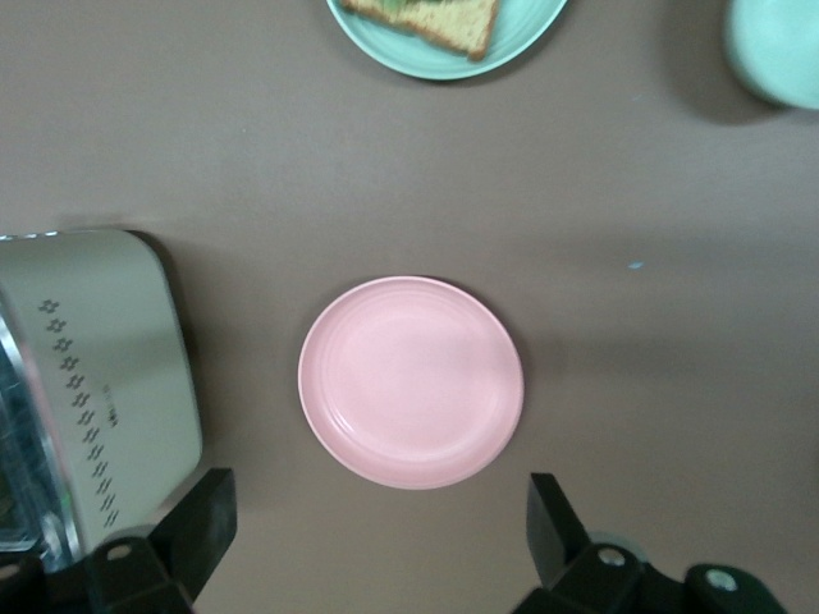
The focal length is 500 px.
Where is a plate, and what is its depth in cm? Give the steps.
Pixel: (411, 374)
Endpoints: (298, 382), (522, 382)
Span in pixels = 522 - 298 = 224 px
Physical span ≈ 20.3 cm
Depth = focal length × physical span / span in pixels = 500 × 20.3 / 224 = 45.3 cm
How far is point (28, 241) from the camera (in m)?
0.347
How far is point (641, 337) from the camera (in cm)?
42.5
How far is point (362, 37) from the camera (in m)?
0.383
